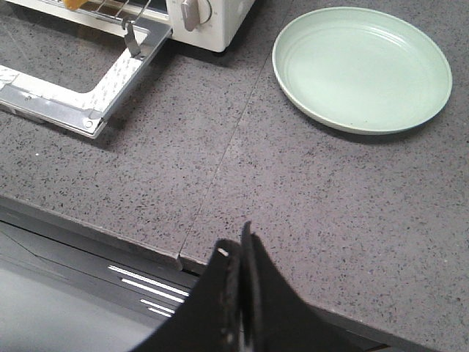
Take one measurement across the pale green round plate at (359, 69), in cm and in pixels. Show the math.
Real span ~ 19.4 cm
Edges: (272, 53), (450, 89)
Span in pixels = sqrt((450 - 272)**2 + (89 - 53)**2) = 182 px
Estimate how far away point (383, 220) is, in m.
0.335
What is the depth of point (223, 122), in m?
0.393
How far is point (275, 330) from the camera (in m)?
0.067
